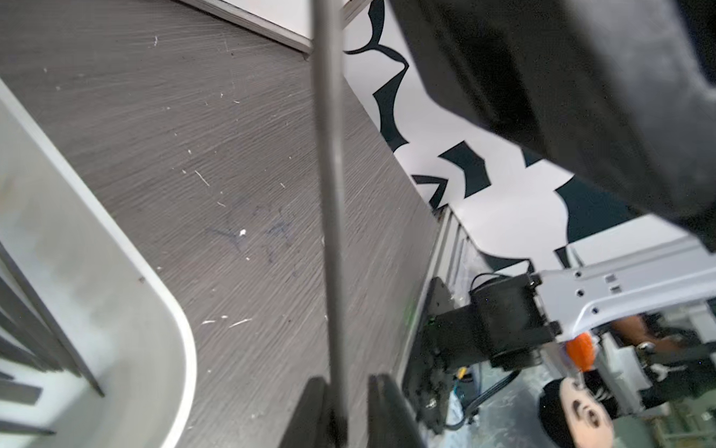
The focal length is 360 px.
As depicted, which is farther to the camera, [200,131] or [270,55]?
[270,55]

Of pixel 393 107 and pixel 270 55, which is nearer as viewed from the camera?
pixel 270 55

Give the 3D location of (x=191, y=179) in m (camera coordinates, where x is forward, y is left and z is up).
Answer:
(0.306, 0.145, 0.037)

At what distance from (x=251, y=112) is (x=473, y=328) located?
351mm

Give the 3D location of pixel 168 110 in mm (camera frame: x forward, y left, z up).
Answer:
(313, 172, 97)

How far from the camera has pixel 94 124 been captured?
25.5 cm

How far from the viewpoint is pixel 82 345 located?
199 mm

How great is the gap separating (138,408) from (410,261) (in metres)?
0.423

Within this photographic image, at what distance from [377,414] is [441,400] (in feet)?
1.339

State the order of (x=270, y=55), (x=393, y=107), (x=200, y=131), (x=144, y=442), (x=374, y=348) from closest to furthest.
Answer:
(x=144, y=442)
(x=200, y=131)
(x=374, y=348)
(x=270, y=55)
(x=393, y=107)

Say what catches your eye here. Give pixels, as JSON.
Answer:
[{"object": "grey blade", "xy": [328, 162]}]

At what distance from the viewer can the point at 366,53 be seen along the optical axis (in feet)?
2.118

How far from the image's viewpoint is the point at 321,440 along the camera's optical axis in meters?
0.076

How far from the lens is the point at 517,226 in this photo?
731mm

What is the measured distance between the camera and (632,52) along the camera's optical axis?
3.8cm

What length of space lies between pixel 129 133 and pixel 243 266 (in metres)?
0.136

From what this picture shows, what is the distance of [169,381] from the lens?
7.02 inches

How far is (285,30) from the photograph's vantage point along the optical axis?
0.476 m
